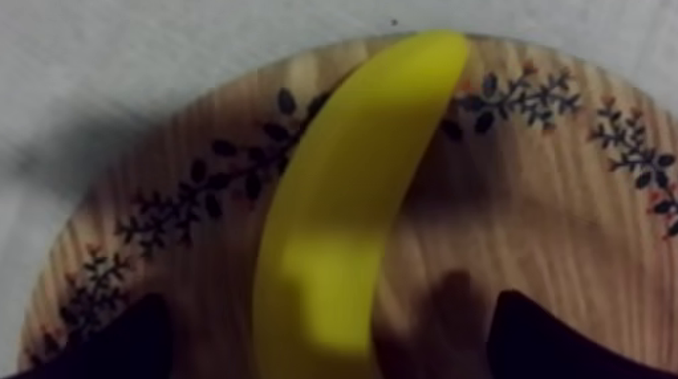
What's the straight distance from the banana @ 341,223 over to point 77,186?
~10.1 cm
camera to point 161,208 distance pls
Somewhere near 16.0 cm.
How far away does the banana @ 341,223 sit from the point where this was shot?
14.4 cm from the camera.
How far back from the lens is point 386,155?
14.6 cm from the camera.
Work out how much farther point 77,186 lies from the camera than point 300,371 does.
Close to 2.6 cm.
